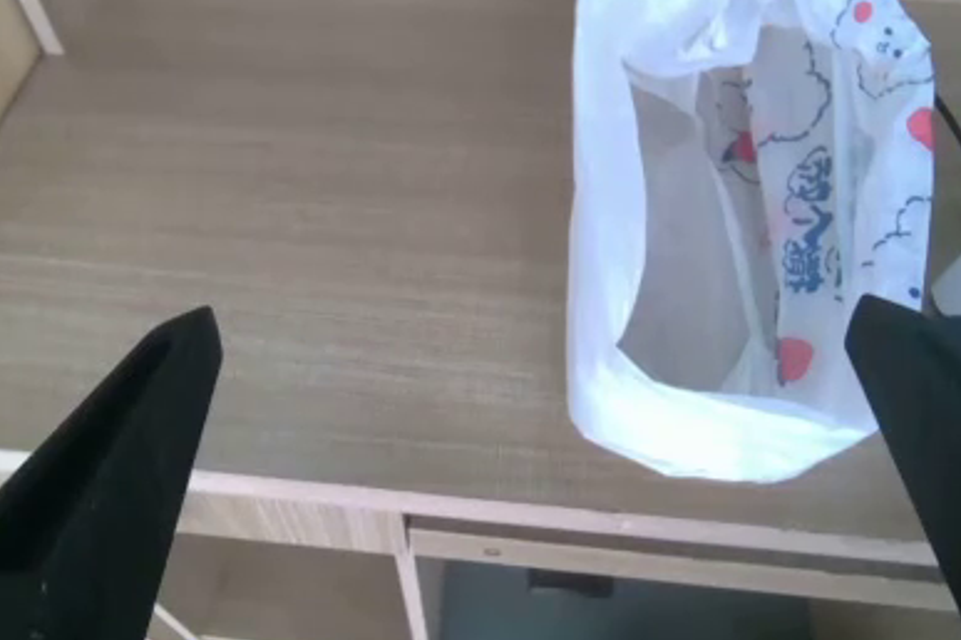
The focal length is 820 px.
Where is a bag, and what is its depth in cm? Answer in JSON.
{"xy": [751, 177], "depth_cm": 52.3}
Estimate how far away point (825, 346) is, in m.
0.437
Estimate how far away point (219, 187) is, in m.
0.541
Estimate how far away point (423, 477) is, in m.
0.429
